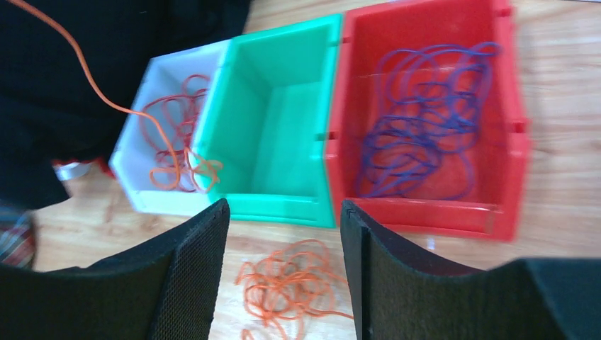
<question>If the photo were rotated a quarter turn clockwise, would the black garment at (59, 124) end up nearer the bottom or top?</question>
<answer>Top.</answer>
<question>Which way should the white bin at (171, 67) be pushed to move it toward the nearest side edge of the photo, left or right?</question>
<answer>Left.</answer>
